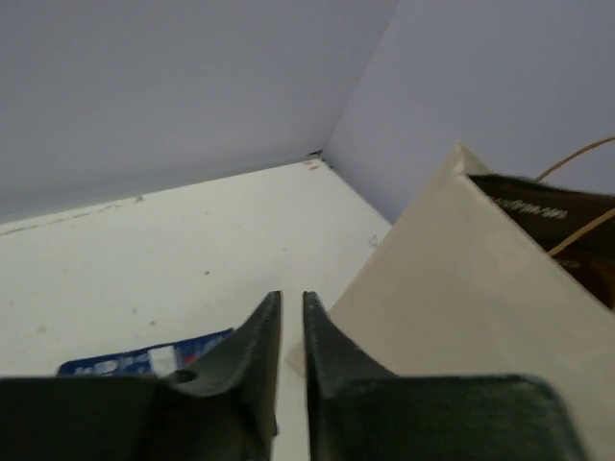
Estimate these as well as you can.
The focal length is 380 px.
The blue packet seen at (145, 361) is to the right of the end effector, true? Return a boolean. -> False
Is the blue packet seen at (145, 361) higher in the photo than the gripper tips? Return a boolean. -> False
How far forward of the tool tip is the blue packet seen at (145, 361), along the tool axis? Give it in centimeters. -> 8.7 centimeters
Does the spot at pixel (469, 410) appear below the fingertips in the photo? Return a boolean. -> True
